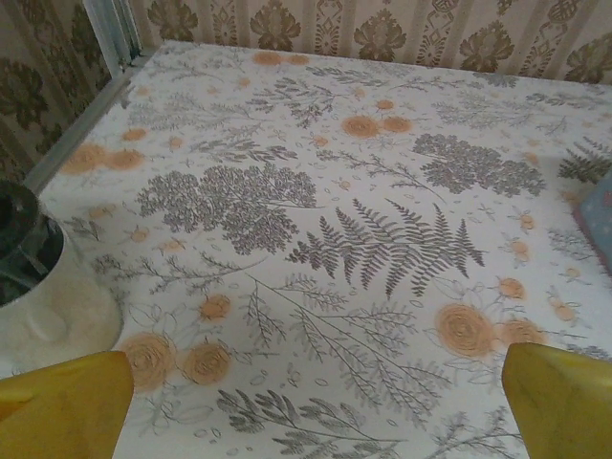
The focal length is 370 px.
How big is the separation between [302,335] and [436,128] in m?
0.28

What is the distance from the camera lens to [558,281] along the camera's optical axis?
0.950ft

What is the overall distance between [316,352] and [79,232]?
21.2 cm

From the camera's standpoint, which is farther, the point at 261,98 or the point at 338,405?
the point at 261,98

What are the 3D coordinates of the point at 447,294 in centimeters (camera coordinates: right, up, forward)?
(10.3, -4.8, 27.8)

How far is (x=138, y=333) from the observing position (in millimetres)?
247

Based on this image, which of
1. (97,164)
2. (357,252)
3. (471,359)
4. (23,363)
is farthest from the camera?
(97,164)

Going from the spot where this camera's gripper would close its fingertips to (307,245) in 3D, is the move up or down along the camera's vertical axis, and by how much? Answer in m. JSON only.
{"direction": "up", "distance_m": 0.022}

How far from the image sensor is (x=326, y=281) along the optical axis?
28.0 centimetres

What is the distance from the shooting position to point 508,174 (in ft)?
1.21

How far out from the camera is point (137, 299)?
263mm

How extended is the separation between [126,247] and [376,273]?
0.643 ft

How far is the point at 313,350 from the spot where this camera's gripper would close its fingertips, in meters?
0.16

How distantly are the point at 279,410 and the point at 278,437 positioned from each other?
14mm

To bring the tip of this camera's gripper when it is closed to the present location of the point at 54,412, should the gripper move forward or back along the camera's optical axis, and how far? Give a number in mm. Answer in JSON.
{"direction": "back", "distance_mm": 25}

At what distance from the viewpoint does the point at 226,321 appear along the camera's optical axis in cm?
25.6

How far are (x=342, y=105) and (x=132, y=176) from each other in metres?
0.24

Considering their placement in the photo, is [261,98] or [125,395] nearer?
[125,395]

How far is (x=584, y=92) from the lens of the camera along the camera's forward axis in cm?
47.7

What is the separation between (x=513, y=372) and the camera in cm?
9.0

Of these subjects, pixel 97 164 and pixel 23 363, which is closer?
pixel 23 363

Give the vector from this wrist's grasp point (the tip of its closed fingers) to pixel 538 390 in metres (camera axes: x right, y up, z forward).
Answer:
(0.048, -0.001, -0.013)

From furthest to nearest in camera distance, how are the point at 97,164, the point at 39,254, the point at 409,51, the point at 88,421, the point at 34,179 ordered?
the point at 409,51
the point at 34,179
the point at 97,164
the point at 39,254
the point at 88,421

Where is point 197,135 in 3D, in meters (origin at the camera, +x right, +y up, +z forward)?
(-0.116, 0.098, 0.384)

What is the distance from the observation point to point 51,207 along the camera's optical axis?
0.31 metres

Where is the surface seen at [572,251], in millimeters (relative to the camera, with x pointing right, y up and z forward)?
(221, -18, 309)

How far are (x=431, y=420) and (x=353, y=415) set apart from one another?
4.7cm
